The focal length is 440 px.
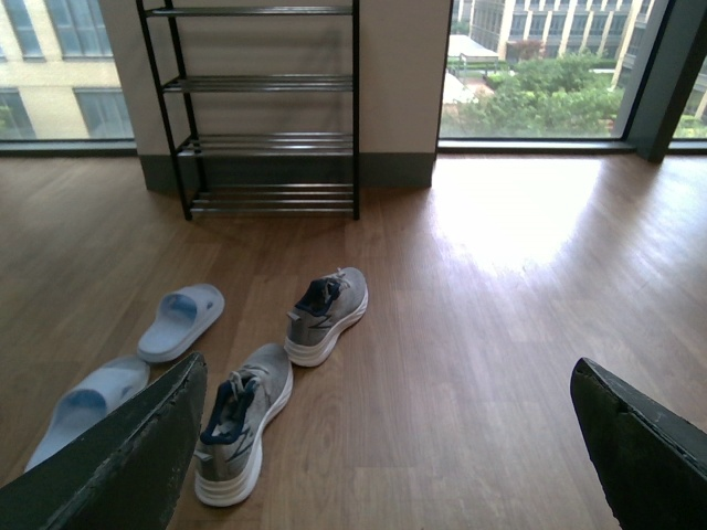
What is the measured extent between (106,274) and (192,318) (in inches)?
13.14

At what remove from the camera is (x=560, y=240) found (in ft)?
3.875

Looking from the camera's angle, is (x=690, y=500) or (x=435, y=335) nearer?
(x=690, y=500)

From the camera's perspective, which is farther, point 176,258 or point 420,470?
point 176,258

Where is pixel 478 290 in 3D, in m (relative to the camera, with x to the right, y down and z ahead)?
(0.277, 0.046, 0.976)

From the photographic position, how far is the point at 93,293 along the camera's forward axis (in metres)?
0.962

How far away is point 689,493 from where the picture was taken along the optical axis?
6.8 cm

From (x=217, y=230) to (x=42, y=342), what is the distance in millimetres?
513

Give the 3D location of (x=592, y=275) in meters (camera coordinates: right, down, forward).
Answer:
(0.564, 0.012, 1.033)

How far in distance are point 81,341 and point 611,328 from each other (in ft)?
3.391

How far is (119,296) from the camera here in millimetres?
956

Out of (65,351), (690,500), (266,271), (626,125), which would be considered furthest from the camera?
(626,125)

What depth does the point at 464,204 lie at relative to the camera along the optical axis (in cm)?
137.4

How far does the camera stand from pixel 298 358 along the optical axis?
0.781 metres

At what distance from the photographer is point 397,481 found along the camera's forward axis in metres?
0.606

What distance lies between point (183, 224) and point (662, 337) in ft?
3.888

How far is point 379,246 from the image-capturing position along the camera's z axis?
1.146 meters
